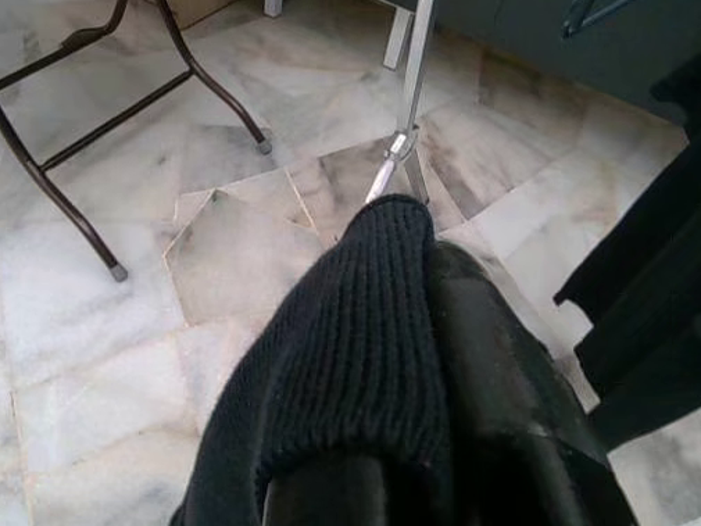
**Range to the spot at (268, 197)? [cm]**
116.8 cm

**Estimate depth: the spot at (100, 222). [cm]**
103.9 cm

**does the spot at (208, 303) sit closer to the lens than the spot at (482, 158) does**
yes

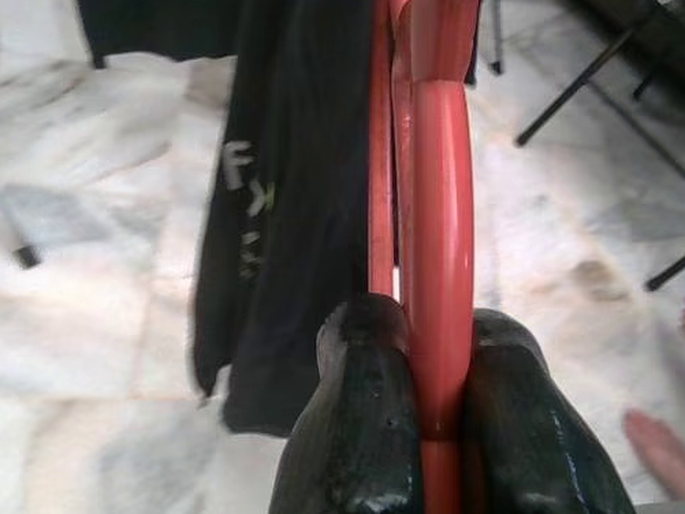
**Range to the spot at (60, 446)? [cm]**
75.7 cm

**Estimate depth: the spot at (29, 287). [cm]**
86.5 cm

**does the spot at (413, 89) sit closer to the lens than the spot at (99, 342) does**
yes

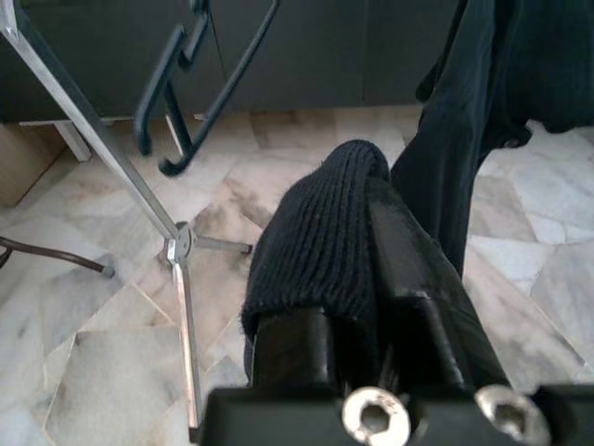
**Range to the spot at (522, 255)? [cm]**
90.0 cm

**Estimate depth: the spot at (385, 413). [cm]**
5.6 cm

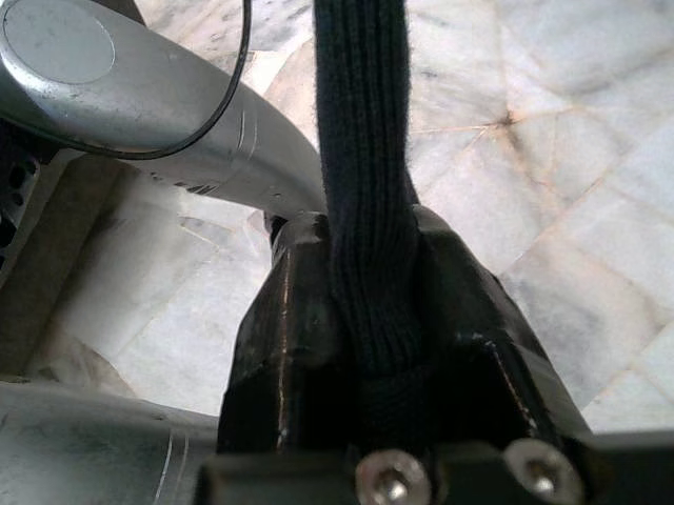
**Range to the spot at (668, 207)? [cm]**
77.9 cm

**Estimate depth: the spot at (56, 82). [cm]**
23.6 cm

